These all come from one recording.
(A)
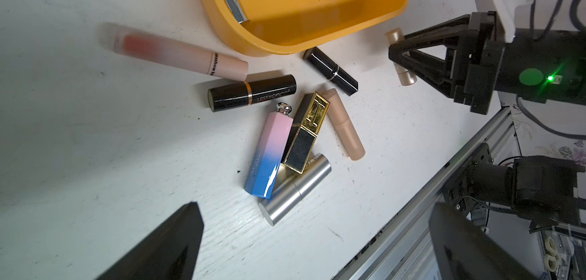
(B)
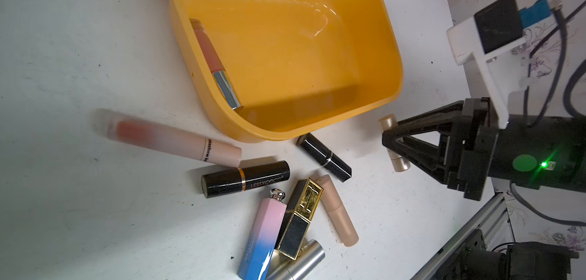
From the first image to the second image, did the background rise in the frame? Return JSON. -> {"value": "no"}
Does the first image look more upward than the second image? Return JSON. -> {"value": "no"}
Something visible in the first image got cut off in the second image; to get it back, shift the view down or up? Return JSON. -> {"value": "down"}
